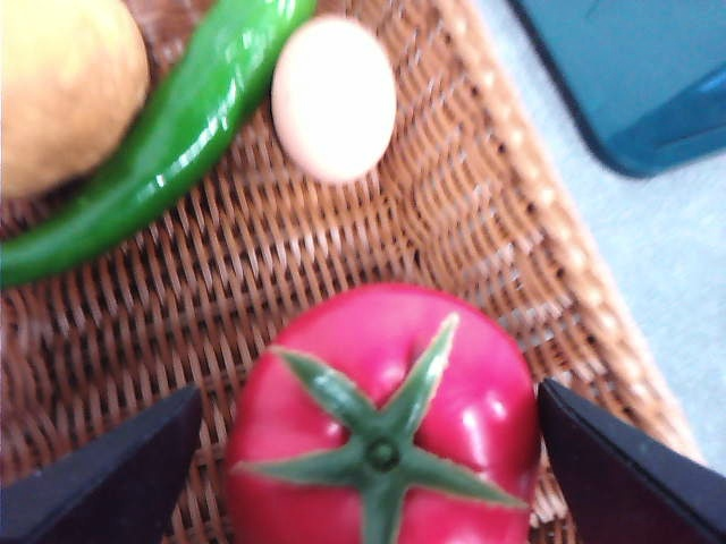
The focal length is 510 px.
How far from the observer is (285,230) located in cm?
19.4

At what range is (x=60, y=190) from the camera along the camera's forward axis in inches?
6.40

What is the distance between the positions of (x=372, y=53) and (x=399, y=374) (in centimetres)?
11.4

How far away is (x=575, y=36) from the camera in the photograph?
0.250 m

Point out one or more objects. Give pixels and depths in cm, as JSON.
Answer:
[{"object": "tomato", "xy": [386, 418], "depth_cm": 10.9}]

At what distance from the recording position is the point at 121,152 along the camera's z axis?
0.552ft

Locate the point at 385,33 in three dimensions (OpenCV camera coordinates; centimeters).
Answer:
(0.5, -8.9, 19.2)

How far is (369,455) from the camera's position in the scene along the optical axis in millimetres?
107

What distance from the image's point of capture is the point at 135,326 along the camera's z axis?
0.176m

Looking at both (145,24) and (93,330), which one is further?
(145,24)

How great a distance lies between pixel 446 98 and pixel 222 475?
0.144m

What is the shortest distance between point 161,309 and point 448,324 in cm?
10.9

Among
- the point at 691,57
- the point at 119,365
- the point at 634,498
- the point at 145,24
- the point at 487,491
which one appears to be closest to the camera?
the point at 634,498

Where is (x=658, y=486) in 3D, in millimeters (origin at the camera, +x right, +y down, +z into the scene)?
(44, 33, 79)

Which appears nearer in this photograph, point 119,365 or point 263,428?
point 263,428

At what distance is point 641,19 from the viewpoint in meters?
0.262

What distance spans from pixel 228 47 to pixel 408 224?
89mm

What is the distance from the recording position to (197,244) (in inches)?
7.31
